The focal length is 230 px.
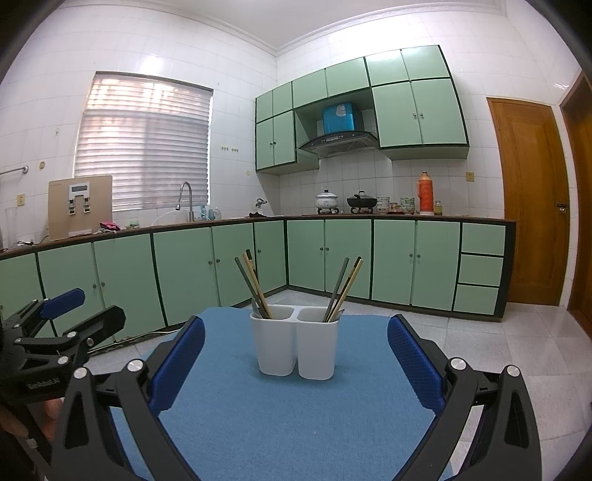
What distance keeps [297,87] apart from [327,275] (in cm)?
209.2

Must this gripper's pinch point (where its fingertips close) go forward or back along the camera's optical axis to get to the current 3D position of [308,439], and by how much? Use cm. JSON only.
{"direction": "forward", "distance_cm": 10.0}

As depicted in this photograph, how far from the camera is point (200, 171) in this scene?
2083 mm

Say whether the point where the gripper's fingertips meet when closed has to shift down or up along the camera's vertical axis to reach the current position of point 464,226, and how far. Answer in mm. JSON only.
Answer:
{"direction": "up", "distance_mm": 226}

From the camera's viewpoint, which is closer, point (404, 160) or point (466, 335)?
point (466, 335)

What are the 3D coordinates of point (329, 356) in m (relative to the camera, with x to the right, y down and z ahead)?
(0.056, 0.174, 0.354)

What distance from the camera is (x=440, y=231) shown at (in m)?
1.433

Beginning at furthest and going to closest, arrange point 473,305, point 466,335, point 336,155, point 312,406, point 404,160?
point 336,155
point 404,160
point 473,305
point 466,335
point 312,406

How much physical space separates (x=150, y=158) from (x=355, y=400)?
224.1 cm

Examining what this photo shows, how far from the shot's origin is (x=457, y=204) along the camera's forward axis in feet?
5.657

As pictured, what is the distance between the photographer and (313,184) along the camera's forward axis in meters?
2.694

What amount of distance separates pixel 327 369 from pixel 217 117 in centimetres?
265.5

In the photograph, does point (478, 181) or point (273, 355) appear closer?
point (273, 355)

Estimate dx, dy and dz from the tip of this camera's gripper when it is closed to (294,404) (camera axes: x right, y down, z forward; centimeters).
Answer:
(-0.4, 20.3, 17.4)

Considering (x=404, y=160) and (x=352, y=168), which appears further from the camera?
(x=352, y=168)

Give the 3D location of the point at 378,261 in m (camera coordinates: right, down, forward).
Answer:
(0.674, 0.075, 1.792)

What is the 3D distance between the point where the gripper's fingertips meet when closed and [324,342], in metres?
0.248

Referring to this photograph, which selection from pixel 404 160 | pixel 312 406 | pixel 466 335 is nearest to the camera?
pixel 312 406

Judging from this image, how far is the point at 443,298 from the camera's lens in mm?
1476

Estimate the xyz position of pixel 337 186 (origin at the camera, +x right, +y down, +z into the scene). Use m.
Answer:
(0.472, -0.752, 2.499)

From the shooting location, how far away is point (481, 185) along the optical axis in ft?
5.006

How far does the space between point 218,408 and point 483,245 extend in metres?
1.769

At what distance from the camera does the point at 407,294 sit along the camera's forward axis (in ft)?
5.464

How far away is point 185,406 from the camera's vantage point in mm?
277

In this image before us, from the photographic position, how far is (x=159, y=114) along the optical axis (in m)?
1.607

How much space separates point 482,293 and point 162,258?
232.8 cm

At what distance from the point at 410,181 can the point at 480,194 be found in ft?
2.405
